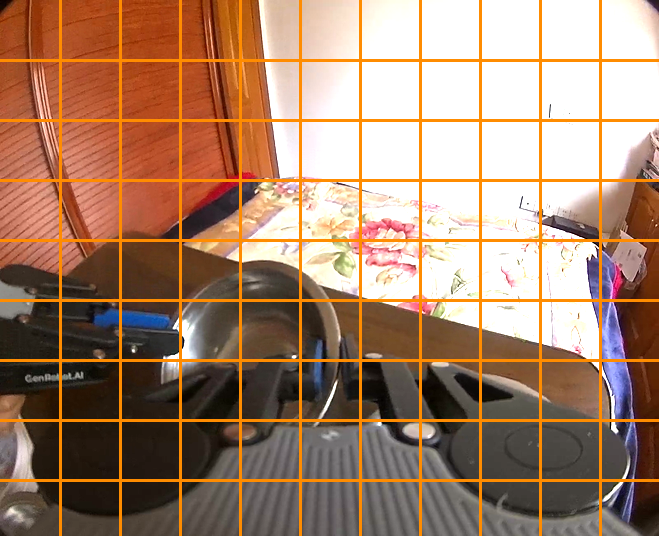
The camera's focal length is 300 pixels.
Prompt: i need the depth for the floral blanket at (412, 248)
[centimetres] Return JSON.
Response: {"value_cm": 93.1}

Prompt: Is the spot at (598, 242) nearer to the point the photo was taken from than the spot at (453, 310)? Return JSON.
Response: {"value": false}

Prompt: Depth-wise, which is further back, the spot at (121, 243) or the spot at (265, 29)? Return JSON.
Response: {"value": "spot at (265, 29)"}

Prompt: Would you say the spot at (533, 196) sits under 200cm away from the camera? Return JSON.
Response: {"value": true}

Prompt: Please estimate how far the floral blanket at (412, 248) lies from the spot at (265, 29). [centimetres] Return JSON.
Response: {"value_cm": 195.7}

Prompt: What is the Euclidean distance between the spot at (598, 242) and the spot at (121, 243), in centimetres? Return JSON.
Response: {"value_cm": 194.3}

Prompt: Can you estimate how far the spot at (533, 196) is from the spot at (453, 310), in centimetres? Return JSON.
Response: {"value_cm": 124.6}

